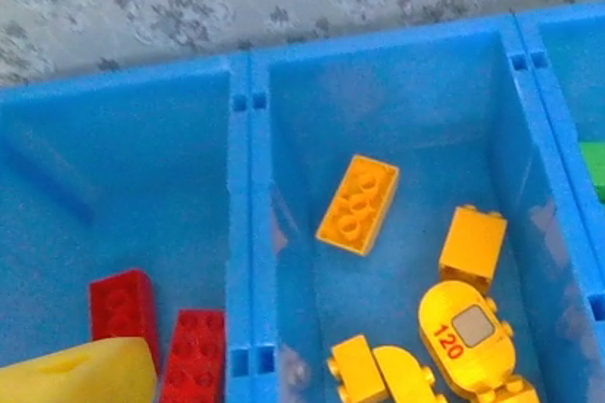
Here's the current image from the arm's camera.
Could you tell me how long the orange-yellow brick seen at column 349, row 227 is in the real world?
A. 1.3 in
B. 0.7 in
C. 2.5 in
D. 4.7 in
C
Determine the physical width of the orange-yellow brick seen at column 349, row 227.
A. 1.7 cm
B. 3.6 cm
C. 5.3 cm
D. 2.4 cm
B
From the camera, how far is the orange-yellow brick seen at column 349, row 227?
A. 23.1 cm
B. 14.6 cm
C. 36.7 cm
C
